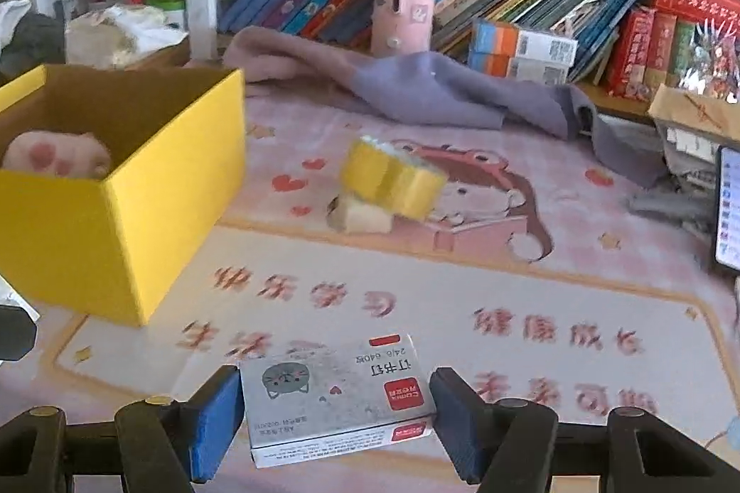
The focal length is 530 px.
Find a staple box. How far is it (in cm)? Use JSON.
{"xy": [338, 400], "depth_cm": 12.9}
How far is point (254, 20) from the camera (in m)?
0.800
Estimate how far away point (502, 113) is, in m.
0.643
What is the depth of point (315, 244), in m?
0.441
